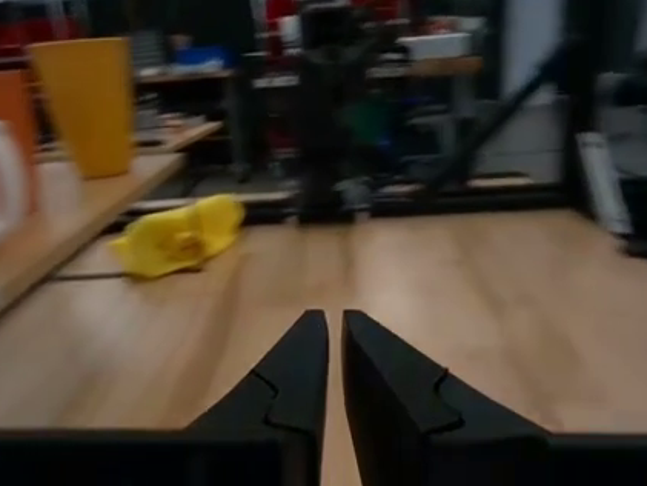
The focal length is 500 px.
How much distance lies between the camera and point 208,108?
3594mm

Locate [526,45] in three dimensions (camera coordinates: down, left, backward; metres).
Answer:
(-1.619, -1.657, -4.183)

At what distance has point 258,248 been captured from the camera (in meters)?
0.69

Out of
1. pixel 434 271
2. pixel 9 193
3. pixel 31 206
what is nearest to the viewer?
pixel 9 193

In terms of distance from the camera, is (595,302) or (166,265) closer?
(595,302)

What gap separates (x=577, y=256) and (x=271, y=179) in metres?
3.20

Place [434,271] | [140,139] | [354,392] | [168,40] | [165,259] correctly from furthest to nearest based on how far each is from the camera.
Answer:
1. [168,40]
2. [140,139]
3. [165,259]
4. [434,271]
5. [354,392]

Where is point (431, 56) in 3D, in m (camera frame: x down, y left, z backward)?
(-0.845, -0.483, -2.292)

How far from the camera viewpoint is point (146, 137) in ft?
6.78

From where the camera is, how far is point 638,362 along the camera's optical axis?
40.4 cm

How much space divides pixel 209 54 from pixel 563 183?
343.1 cm

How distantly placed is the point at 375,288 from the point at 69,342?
32.1 centimetres

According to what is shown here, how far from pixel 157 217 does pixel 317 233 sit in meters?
0.23

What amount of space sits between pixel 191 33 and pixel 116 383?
12.278 ft

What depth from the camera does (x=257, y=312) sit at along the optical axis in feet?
1.69

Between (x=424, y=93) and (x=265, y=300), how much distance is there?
2.50 metres

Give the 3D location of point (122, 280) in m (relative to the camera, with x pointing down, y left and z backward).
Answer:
(0.048, 0.254, -0.612)

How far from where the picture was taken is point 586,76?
687mm

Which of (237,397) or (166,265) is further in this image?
(166,265)

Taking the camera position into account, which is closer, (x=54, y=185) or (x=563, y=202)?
(x=54, y=185)

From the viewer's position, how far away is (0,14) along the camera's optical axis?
147.54 inches

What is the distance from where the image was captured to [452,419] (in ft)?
0.20

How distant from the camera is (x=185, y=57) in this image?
3.68 metres
